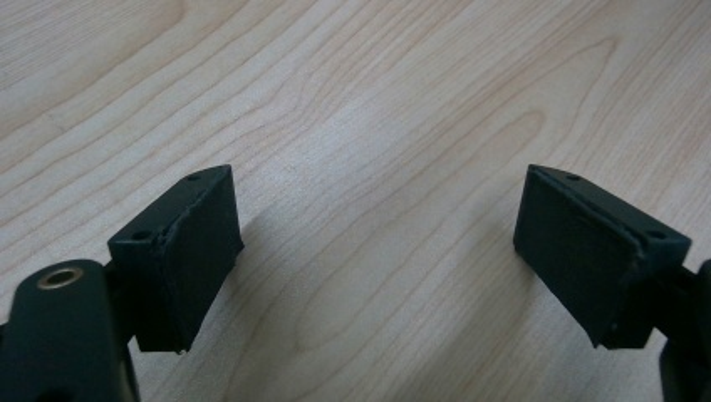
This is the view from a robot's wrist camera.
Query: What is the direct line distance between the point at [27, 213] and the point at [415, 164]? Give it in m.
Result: roughly 0.114 m
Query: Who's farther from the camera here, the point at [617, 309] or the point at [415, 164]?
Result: the point at [415, 164]
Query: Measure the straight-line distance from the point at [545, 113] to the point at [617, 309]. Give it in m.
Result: roughly 0.088 m
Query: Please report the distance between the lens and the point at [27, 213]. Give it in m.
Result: roughly 0.104 m
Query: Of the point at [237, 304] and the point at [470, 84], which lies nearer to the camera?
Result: the point at [237, 304]
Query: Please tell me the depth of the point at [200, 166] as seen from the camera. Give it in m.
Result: roughly 0.111 m
